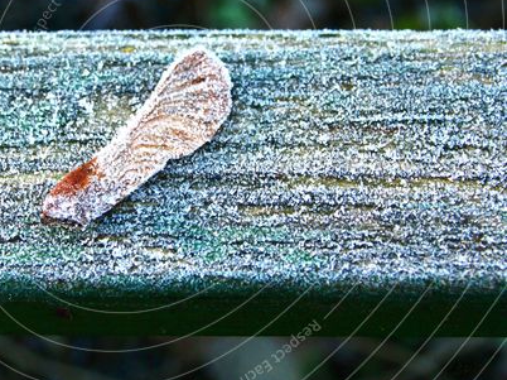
the maple seed at (148, 139) z-depth (millimeters) = 220
spatial distance the point at (67, 235) to the maple seed at (148, 139) (millimeters) = 20
the point at (209, 73) depth estimate (millimeters) = 230
